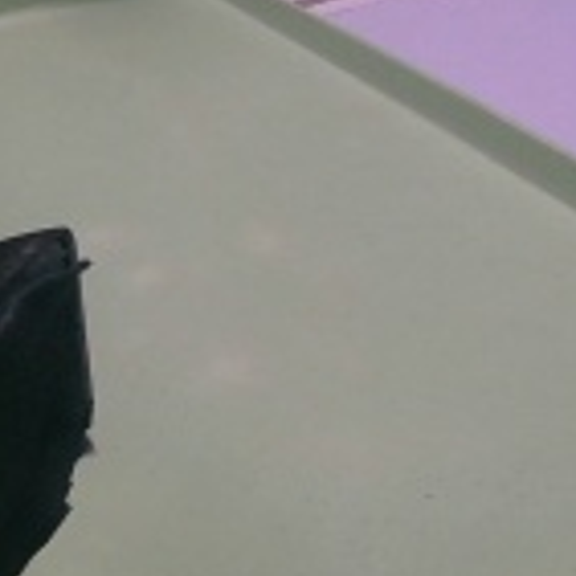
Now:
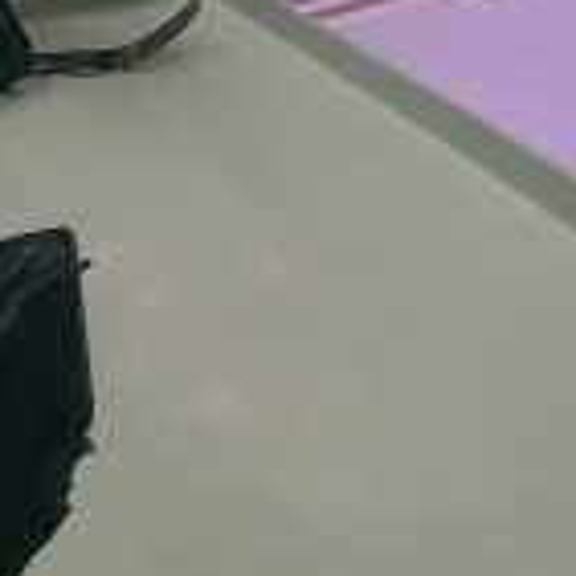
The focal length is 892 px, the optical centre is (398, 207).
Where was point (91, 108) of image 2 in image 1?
[80, 96]
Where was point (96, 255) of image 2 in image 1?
[93, 247]
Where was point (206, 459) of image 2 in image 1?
[207, 430]
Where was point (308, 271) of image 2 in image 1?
[302, 249]
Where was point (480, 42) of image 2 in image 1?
[464, 26]
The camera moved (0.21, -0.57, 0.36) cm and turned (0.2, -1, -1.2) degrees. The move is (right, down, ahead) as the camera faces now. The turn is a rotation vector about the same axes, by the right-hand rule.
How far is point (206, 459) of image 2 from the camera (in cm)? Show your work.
Same point in image 1: (207, 430)
Lens distortion: small
Corrected for the turn = (207, 430) rotated by (-0.2, 1, 1.2) degrees = (218, 429)
Parallax in y = 429 − 459 = -30 px
Pixels from centre = 429 − 207 = 222 px
Depth = (focal length × move down − pixels from centre × move ahead) / parallax = (892 × (-0.57) − 222 × 0.36) / (-30) = (-508.44 − 79.92) / (-30) = -588.36 / (-30) = 19.6 cm
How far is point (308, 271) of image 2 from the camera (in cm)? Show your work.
Same point in image 1: (302, 249)
Lens distortion: small
Corrected for the turn = (302, 249) rotated by (-0.2, 1, 1.2) degrees = (317, 250)
Parallax in y = 250 − 271 = -21 px
Pixels from centre = 250 − 207 = 43 px
Depth = (focal length × move down − pixels from centre × move ahead) / parallax = (892 × (-0.57) − 43 × 0.36) / (-21) = (-508.44 − 15.48) / (-21) = -523.92 / (-21) = 24.9 cm
